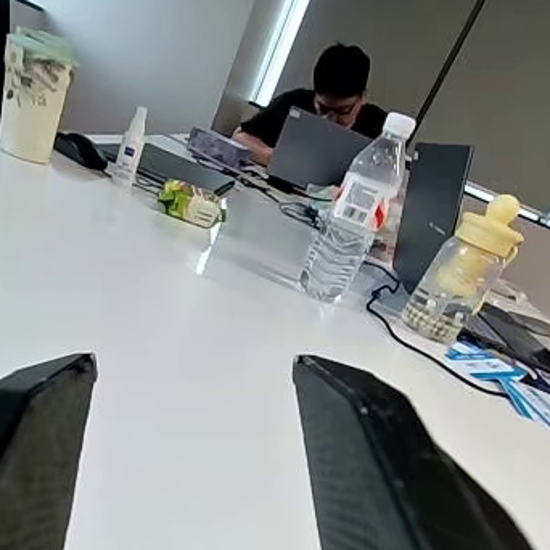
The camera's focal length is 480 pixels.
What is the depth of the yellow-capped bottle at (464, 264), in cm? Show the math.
Physical size ≈ 7.7 cm
Edge pixels: (441, 248), (493, 283)
Apparent size = sqrt((493 - 441)^2 + (283 - 248)^2) = 63 px
Depth = focal length * physical size / apparent size = 480 * 7.7 / 63 = 58.7 cm
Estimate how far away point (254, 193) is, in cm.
107.6
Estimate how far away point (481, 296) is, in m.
0.62
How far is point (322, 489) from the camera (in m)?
0.08
